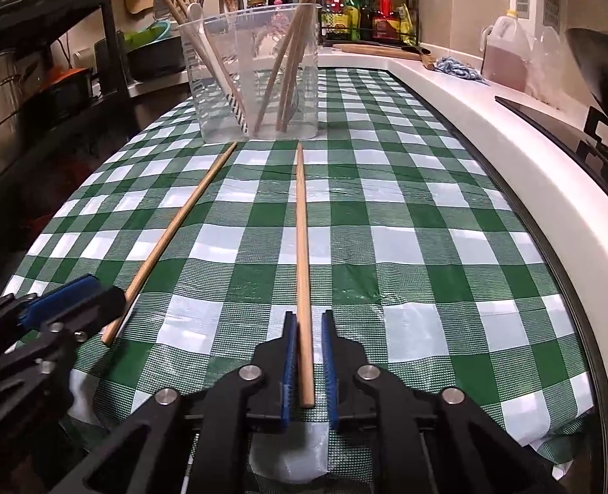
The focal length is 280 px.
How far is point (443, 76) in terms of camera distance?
414mm

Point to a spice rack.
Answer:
(366, 11)

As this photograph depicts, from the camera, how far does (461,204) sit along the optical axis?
194 mm

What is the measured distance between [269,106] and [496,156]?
0.781ft

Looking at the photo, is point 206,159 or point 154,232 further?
point 206,159

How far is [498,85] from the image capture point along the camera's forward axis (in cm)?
47.1

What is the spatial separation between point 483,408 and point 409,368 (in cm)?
4.4

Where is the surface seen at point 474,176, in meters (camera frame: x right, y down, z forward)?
(0.167, -0.071, 0.225)

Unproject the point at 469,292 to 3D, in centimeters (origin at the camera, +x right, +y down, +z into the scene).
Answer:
(9.6, 2.6, 13.7)

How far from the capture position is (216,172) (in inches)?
9.53

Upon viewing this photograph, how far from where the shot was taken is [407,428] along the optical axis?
5.3 cm

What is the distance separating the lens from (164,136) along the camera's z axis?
343mm

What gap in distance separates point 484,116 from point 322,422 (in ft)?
0.983

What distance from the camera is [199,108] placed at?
27.6cm

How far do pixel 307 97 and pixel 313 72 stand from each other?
30 mm

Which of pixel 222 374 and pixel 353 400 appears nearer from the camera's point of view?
pixel 353 400

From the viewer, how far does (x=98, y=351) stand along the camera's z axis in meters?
0.116

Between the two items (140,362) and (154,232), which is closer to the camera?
(140,362)
